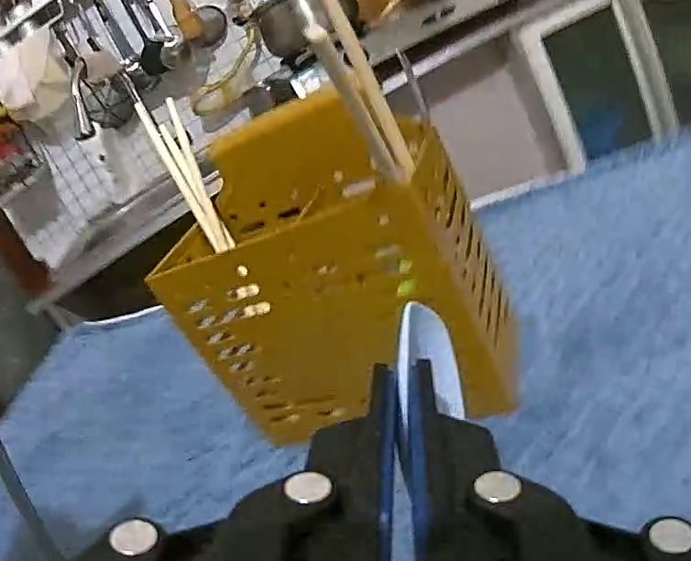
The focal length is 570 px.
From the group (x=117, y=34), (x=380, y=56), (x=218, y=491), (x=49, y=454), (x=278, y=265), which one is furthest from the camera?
(x=117, y=34)

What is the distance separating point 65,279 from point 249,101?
2.450 ft

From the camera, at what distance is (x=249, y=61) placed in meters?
1.52

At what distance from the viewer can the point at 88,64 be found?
48.03 inches

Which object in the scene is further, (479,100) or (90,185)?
(90,185)

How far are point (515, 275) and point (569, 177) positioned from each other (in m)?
0.12

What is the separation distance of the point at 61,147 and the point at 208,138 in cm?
46.3

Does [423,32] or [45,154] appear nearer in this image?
[423,32]

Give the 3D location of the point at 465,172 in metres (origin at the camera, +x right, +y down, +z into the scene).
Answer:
(0.276, -0.248, 1.269)

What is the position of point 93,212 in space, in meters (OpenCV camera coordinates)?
(-0.769, -0.192, 1.584)

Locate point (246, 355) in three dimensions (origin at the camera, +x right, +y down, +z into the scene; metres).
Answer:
(-0.051, 0.039, 0.288)

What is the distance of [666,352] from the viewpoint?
0.771 ft

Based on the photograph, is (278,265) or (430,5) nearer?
(278,265)

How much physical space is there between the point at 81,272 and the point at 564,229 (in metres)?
1.00

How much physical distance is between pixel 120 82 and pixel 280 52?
50.9cm

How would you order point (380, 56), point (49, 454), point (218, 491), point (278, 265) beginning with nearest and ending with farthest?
1. point (278, 265)
2. point (218, 491)
3. point (49, 454)
4. point (380, 56)

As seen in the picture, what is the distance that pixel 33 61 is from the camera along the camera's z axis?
4.110ft

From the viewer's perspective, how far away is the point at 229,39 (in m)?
1.50

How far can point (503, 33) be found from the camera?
1.13 metres

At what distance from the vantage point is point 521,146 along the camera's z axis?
4.200 ft

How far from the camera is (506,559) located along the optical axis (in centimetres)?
6.9

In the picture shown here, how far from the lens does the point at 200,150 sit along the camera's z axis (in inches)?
58.93

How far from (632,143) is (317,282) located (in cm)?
132.9
